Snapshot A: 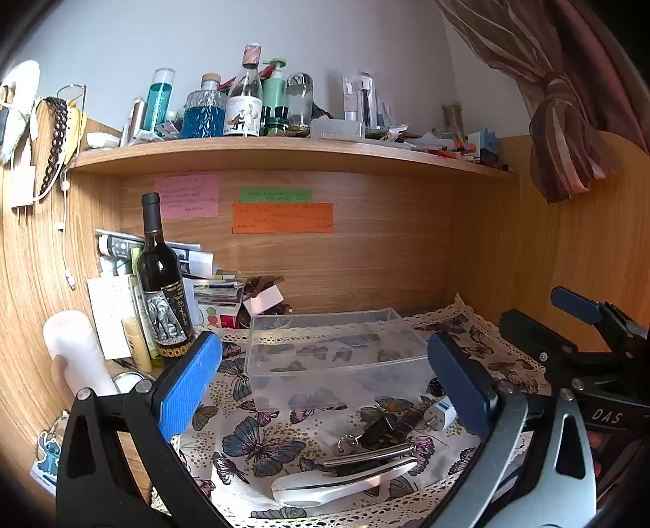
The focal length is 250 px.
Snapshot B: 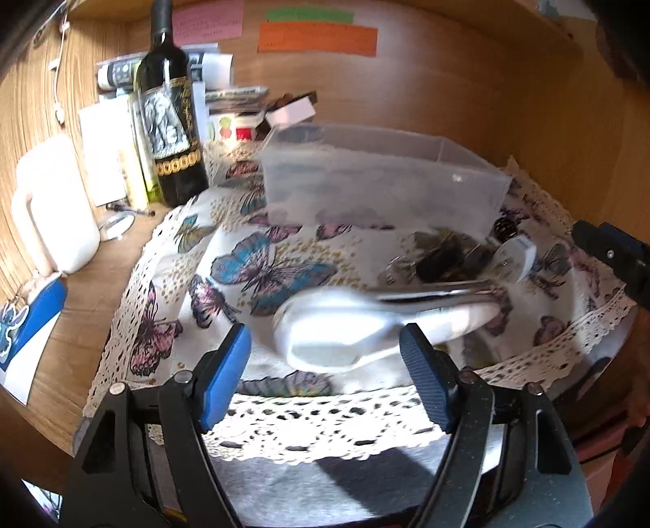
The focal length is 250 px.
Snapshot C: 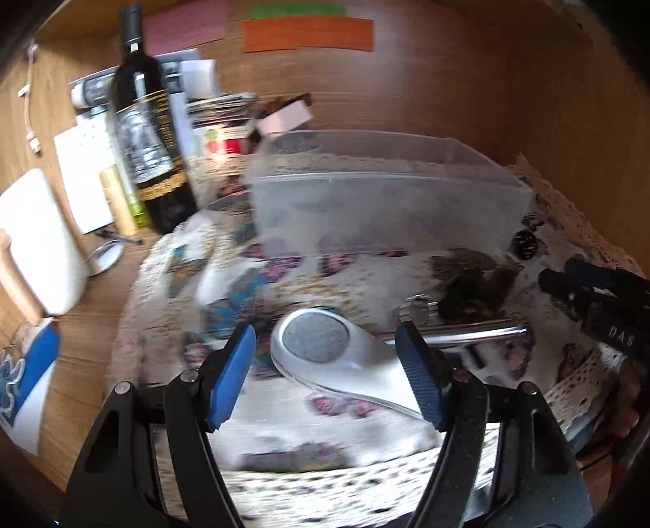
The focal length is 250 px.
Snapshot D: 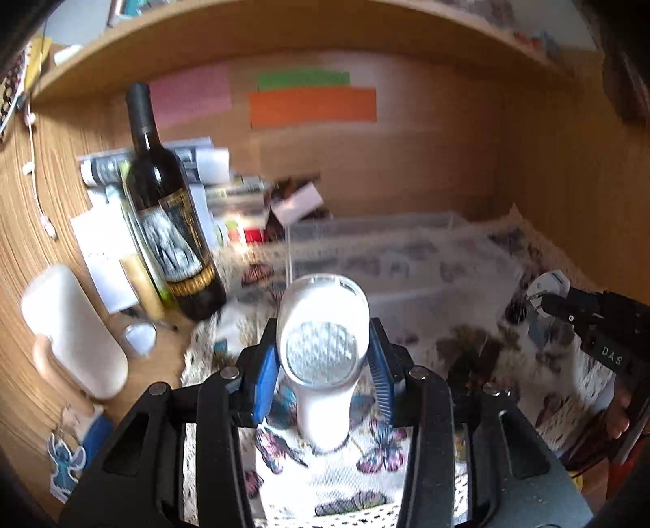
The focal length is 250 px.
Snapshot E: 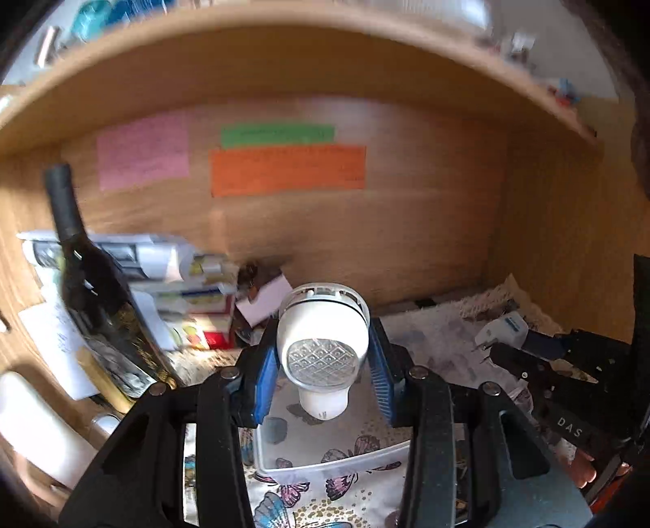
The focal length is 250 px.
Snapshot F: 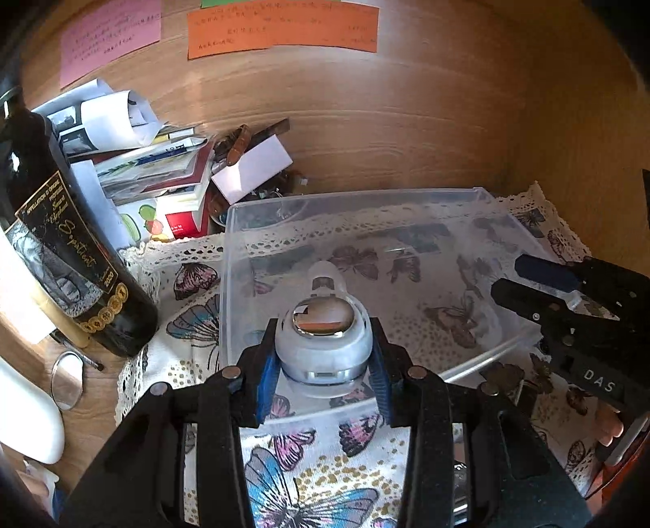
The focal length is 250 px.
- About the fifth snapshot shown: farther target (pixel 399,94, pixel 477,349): pixel 477,349
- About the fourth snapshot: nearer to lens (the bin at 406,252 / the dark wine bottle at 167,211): the dark wine bottle
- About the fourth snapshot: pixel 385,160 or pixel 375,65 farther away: pixel 385,160
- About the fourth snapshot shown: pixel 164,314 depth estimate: 29.7 cm
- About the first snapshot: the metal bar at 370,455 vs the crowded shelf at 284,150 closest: the metal bar
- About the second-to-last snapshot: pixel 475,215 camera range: 40.7 cm
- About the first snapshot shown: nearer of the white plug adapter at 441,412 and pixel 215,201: the white plug adapter at 441,412
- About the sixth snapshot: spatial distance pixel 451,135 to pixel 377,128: 12.8 cm
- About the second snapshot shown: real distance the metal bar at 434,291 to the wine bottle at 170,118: 30.9 cm
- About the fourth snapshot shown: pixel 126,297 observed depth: 27.5 cm
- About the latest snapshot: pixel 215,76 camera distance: 18.7 cm
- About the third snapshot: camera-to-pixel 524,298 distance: 16.9 cm
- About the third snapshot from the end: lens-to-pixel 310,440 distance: 15.8 cm
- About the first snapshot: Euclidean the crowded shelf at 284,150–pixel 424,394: 38.7 cm
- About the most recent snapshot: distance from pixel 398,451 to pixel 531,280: 15.6 cm
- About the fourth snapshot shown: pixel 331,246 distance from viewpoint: 37.5 cm
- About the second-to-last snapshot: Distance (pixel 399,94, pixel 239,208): 24.2 cm
